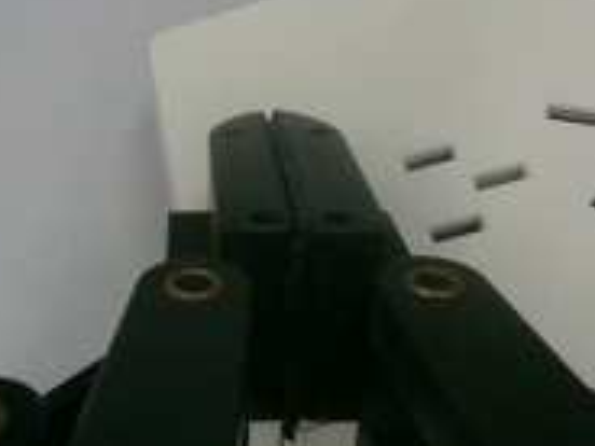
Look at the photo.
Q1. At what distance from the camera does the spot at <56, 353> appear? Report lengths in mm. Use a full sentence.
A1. The spot at <56, 353> sits 139 mm from the camera.

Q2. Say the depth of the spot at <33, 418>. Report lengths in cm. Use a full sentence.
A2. From where the picture was taken, the spot at <33, 418> is about 6.0 cm away.

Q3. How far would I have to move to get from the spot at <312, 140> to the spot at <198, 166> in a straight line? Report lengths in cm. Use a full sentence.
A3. A straight line from the spot at <312, 140> to the spot at <198, 166> would be 2.2 cm long.

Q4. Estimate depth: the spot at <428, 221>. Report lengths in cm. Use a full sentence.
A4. The spot at <428, 221> lies at roughly 11.5 cm from the camera.

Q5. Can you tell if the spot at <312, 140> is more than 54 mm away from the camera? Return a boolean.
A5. true

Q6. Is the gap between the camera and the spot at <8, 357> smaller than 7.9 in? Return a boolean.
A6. true

